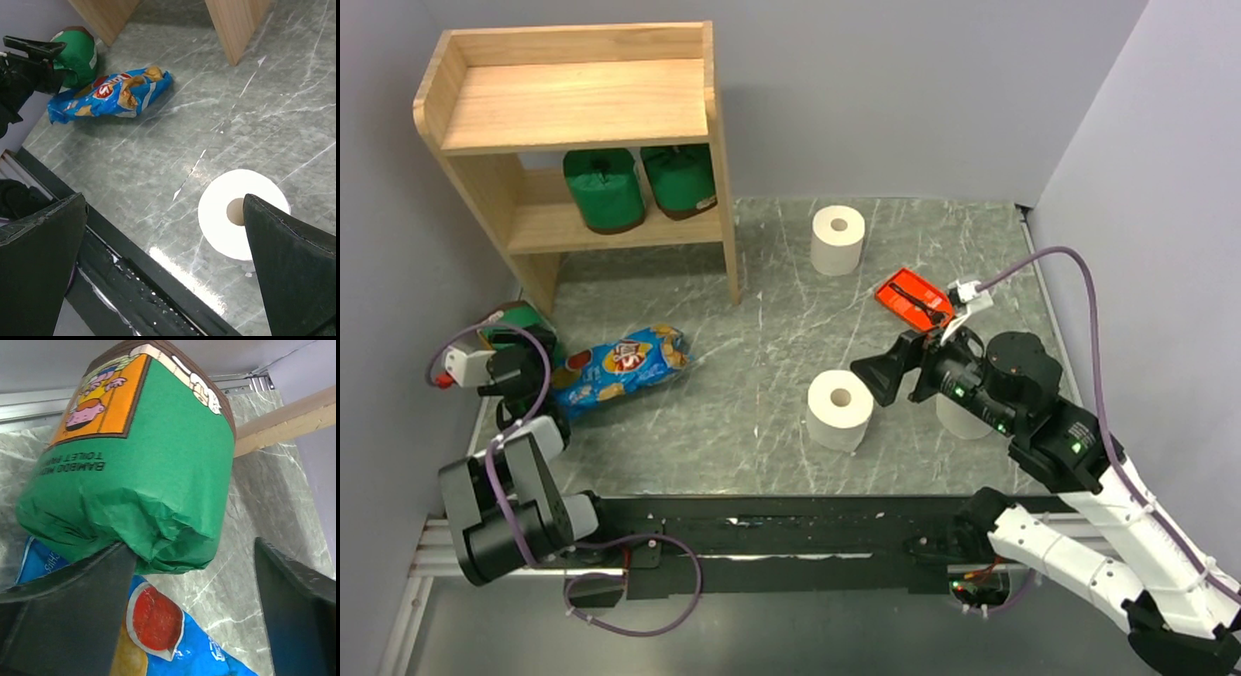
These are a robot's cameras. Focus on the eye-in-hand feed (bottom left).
Q: What is the lateral distance, with direction, from the gripper tips to the green roll at (136, 466) in millimetres?
A: left 26 millimeters
Q: what depth is the green roll at (136, 466) at
Answer in millimetres.
A: 127 millimeters
